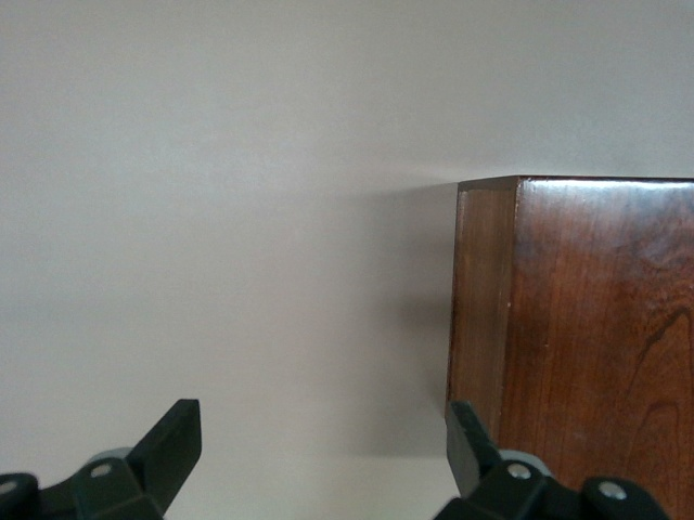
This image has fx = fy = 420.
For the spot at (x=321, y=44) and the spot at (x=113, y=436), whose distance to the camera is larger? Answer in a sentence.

The spot at (x=113, y=436), it's more distant.

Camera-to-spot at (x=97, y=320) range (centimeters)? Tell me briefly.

Roughly 60.5 centimetres.

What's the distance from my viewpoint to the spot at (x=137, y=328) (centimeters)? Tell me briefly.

Estimated at 60.7 centimetres.

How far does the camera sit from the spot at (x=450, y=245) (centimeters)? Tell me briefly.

58.3 centimetres or so.

